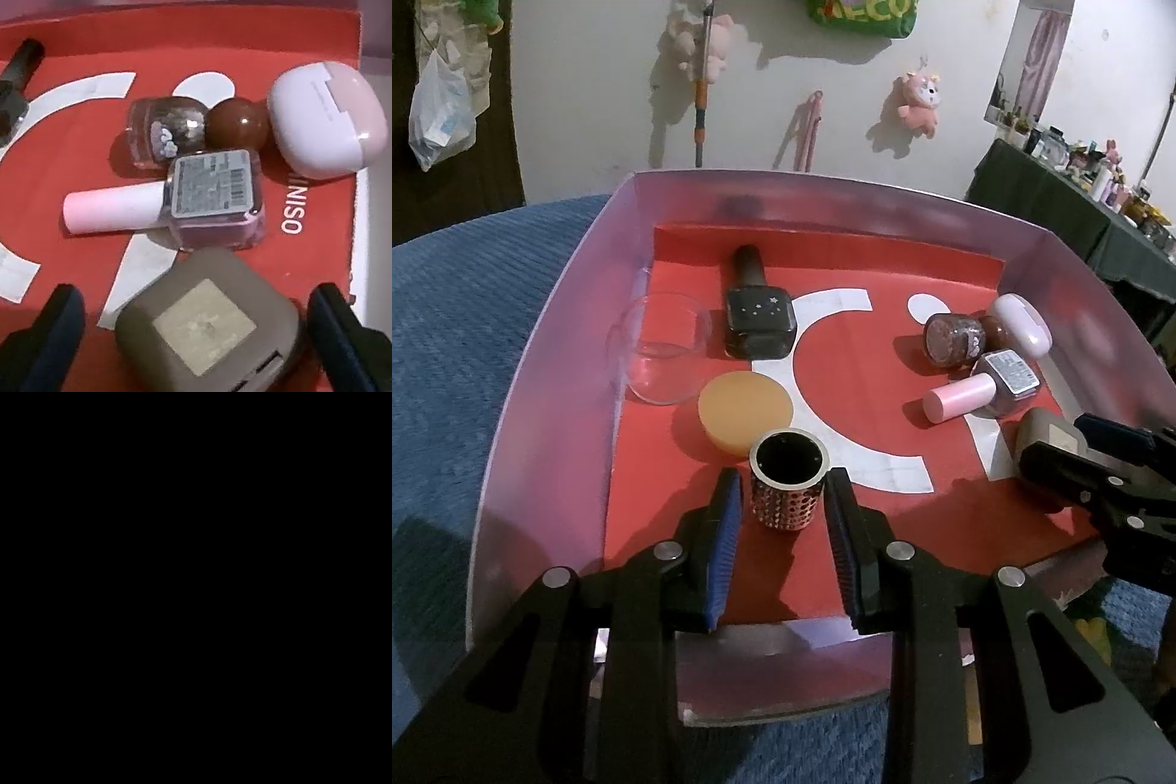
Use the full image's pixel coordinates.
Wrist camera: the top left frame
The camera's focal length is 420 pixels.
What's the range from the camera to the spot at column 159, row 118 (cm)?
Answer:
16.4
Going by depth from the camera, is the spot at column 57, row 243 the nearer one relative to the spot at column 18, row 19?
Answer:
yes
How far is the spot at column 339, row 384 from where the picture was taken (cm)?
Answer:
8.6
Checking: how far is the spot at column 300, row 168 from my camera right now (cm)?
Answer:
15.4
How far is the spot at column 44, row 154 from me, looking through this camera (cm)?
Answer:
20.1
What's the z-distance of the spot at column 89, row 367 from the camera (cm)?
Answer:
13.3
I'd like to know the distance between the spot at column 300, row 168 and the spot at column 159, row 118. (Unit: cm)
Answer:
5.9
